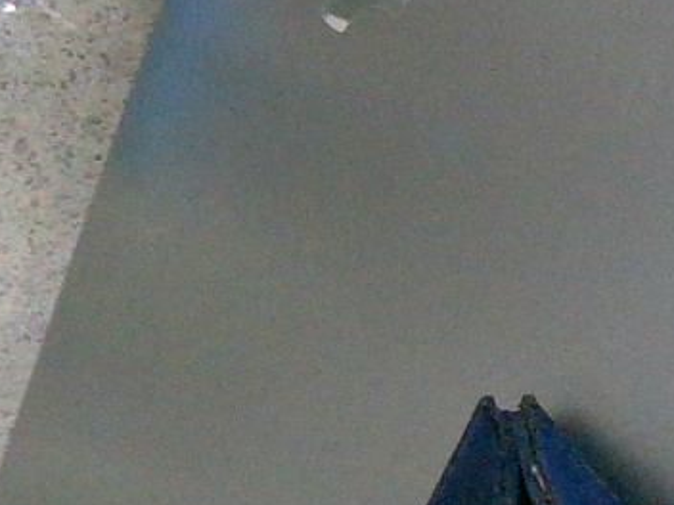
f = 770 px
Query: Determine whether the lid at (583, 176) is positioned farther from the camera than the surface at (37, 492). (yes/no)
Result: no
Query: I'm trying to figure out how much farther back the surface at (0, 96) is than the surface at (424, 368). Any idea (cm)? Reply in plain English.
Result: From the camera, the surface at (0, 96) is more distant than the surface at (424, 368) by 15.4 centimeters.
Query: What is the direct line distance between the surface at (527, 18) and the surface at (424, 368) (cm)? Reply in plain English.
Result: In the real scene, the surface at (527, 18) and the surface at (424, 368) are separated by 5.4 centimeters, point to point.
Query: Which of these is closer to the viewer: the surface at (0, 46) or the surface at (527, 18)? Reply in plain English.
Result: Of the two, the surface at (0, 46) and the surface at (527, 18), the one nearest the camera is the surface at (527, 18).
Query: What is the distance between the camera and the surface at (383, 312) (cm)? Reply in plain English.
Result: The estimated depth of the surface at (383, 312) from the camera is 12.0 centimeters.
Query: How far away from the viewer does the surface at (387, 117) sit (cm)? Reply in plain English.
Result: The distance from the camera to the surface at (387, 117) is 12.9 centimeters.
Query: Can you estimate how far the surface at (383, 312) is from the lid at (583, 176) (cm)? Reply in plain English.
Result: Straight-line distance, the lid at (583, 176) to the surface at (383, 312): 3.8 centimeters.
